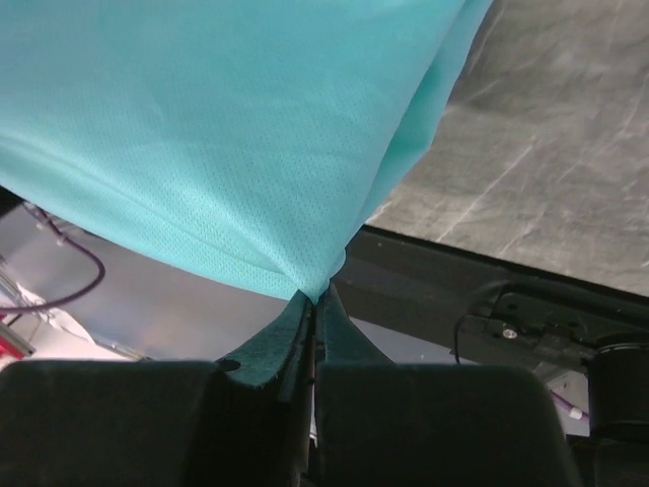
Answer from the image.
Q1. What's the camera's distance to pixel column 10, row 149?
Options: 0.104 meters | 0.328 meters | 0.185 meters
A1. 0.185 meters

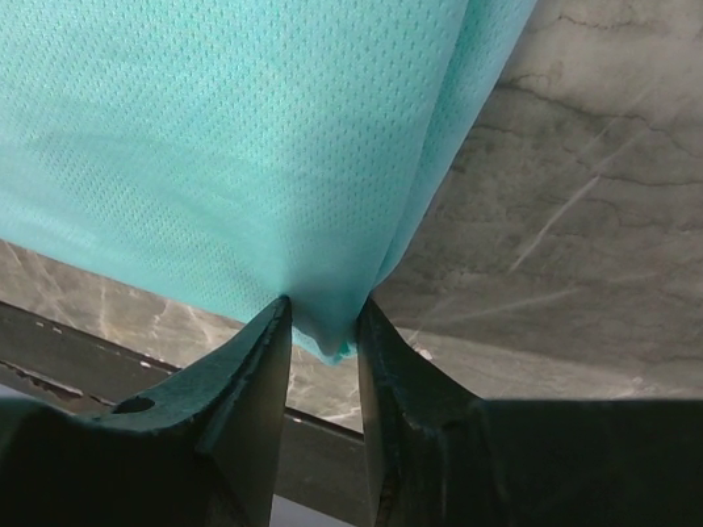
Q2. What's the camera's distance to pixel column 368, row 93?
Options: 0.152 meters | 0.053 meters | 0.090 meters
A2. 0.090 meters

